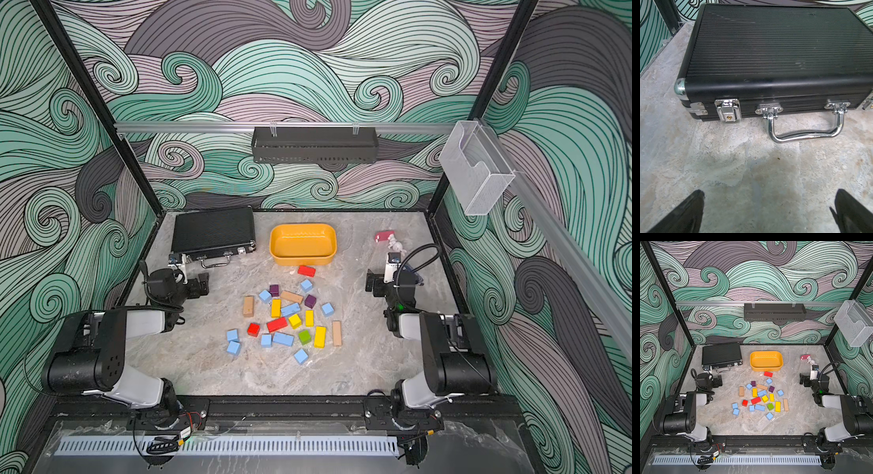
- Taking depth into account, what's the distance between point (673, 147) and the case near (786, 50)? Measure in m. No need to be exact.
= 0.19
- Point (692, 106) or point (640, 32), farther from camera?
= point (640, 32)
- Estimate depth: the case near (786, 50). Measure in m. No need to be exact.
= 0.18
- How big is the depth gap between point (849, 25) and point (796, 93)? Measure in m. No need to be exact.
= 0.07
- For the log: distance between point (796, 93) and point (765, 94)? Measure in m. No need to be exact.
= 0.04
